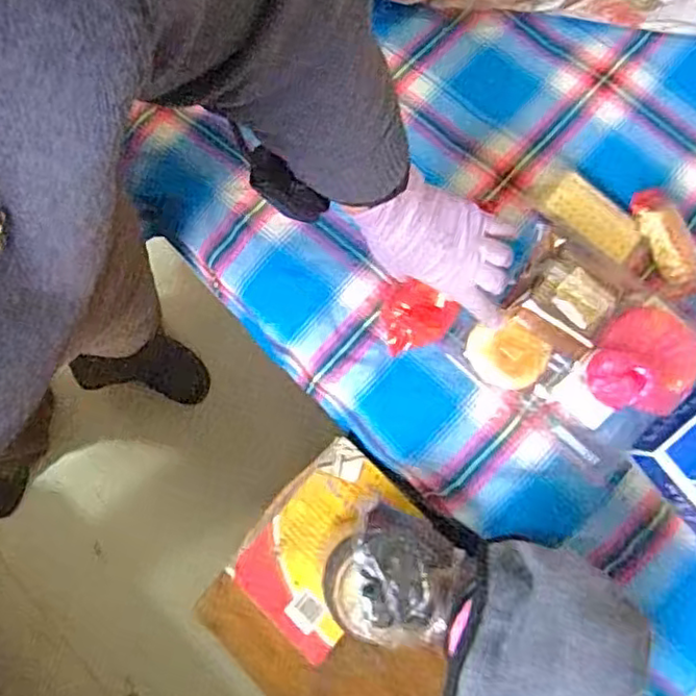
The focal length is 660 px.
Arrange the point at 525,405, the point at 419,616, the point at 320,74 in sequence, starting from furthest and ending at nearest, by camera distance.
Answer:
the point at 525,405, the point at 419,616, the point at 320,74

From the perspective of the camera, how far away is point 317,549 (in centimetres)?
72.9

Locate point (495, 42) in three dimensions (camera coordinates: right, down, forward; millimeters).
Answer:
(159, -335, 696)

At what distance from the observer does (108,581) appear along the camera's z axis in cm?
111.1

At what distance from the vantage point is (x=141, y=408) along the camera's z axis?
1.146m

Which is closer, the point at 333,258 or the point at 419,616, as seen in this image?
the point at 419,616

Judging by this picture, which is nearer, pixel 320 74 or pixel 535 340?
pixel 320 74

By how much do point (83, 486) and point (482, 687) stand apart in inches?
31.06

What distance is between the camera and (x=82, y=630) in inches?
43.52

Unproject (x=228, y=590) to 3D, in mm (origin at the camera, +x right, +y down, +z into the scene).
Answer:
(-130, 247, 736)

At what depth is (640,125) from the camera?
693mm

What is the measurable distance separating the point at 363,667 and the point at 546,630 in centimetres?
30.2

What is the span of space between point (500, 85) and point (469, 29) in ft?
0.243

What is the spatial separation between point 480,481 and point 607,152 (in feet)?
1.160

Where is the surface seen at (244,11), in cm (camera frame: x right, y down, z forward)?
(-3.8, -12.4, 22.5)

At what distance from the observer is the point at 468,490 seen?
0.656 m

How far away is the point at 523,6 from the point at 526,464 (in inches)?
18.25

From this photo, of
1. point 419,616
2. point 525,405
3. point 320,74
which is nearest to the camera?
point 320,74

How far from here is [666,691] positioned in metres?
0.655

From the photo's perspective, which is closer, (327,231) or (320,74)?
(320,74)

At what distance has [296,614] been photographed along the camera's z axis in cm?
71.9

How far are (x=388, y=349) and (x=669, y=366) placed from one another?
0.232m

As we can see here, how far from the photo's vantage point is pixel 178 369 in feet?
3.787
